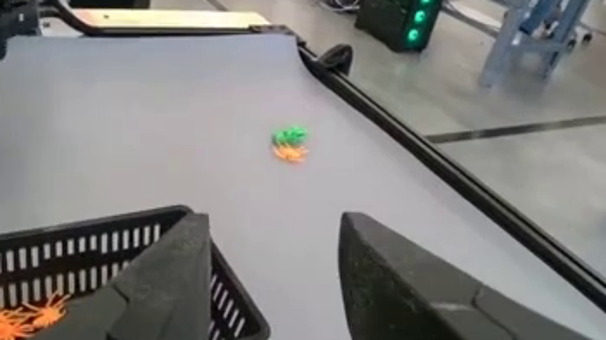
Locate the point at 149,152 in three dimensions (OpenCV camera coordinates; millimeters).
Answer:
(-139, -16, 492)

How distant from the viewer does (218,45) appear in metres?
0.737

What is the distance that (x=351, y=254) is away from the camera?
100 millimetres

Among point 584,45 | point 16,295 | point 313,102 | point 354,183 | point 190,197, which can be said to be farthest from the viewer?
point 584,45

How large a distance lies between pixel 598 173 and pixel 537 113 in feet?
1.901

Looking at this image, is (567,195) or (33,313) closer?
(33,313)

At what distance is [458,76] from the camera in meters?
3.358

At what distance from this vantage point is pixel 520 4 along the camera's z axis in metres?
3.235

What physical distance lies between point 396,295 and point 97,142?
0.449 meters

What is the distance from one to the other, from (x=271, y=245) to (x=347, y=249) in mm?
332

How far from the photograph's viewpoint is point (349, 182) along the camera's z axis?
20.98 inches

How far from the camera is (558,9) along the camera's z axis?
351.2 centimetres

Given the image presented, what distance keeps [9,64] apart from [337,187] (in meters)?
0.371

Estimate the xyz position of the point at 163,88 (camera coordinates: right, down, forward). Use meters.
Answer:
(-0.155, -0.089, 0.602)

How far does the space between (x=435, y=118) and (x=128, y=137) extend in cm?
241.6

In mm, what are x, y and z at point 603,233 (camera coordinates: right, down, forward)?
(1090, 232, 2249)

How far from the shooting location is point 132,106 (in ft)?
1.812

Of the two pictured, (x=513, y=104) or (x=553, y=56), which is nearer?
(x=513, y=104)

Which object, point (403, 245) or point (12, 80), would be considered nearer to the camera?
point (403, 245)

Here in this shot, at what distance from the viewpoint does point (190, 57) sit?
26.98 inches

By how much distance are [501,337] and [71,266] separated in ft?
0.981

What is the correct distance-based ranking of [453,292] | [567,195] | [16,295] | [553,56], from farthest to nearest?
[553,56] → [567,195] → [16,295] → [453,292]

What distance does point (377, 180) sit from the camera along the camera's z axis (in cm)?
54.7
